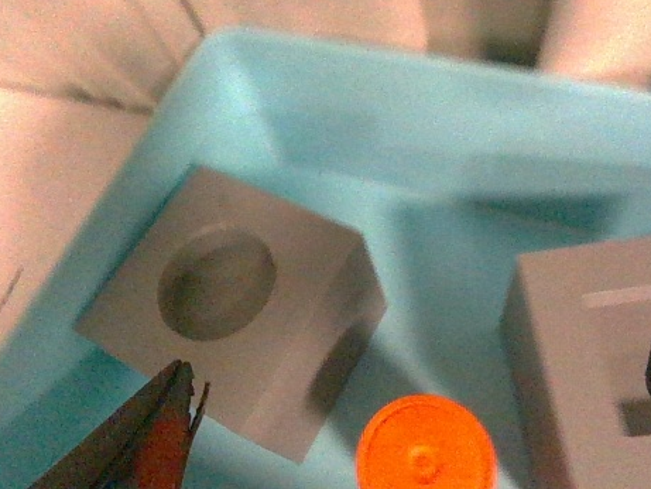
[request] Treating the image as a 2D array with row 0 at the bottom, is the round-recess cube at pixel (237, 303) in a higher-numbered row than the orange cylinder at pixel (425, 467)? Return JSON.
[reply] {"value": "yes"}
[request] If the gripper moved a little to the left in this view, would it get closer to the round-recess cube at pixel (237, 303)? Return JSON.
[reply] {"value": "yes"}
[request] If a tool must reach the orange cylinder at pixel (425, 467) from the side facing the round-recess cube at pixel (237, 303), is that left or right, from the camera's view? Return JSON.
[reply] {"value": "left"}
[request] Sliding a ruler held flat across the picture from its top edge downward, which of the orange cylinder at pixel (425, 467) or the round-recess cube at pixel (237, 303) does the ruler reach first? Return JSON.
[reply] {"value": "the round-recess cube"}
